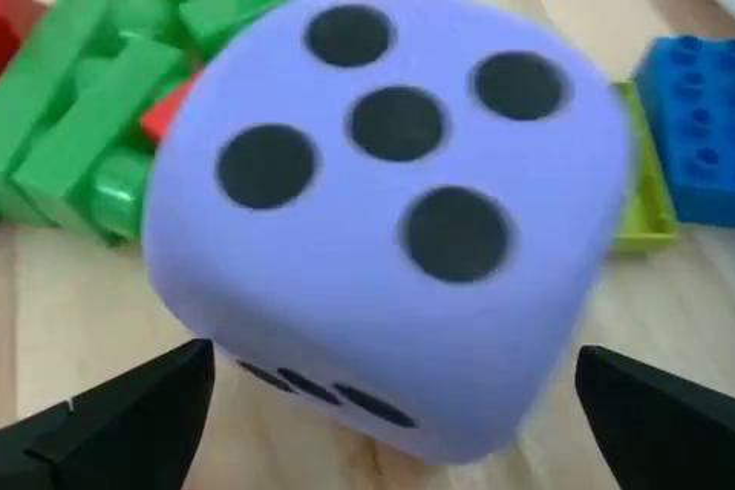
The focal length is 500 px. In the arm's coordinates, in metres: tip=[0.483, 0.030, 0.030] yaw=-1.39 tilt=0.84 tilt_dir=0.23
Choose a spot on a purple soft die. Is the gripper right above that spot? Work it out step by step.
Purple soft die: at (380, 215)
Where the gripper would land: (399, 362)
Gap right in the picture ≈ -0.004 m
Gap up in the picture ≈ 0.011 m
Picture right, in the arm's axes = (cos(yaw), sin(yaw)) = (cos(-1.39), sin(-1.39)) = (0.180, -0.984)
Picture up, in the arm's axes = (-sin(yaw), cos(yaw)) = (0.984, 0.180)
Move = gap right · picture right + gap up · picture up = -0.004 · (0.180, -0.984) + 0.011 · (0.984, 0.180) = (0.010, 0.006) m
Goal = tip + move = (0.483, 0.030) + (0.010, 0.006) = (0.493, 0.036) m
Length of the move = √(0.010² + 0.006²) = 0.012 m
Lined up (within 0.02 m)? 0.012 < 0.02, so yes
